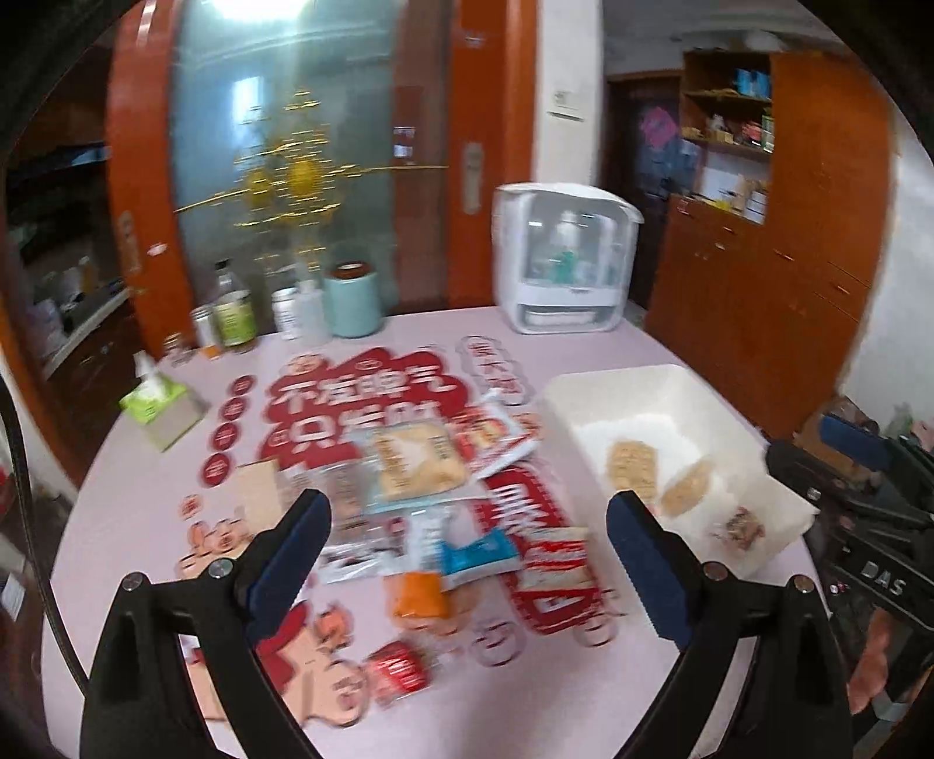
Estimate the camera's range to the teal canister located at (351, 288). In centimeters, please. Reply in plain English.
62.5 centimeters or so.
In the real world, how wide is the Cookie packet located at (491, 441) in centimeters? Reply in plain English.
Approximately 7.7 centimeters.
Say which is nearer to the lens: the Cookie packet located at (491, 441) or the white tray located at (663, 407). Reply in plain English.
It's the Cookie packet.
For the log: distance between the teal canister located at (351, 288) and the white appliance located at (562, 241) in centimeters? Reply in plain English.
Looks like 41.2 centimeters.
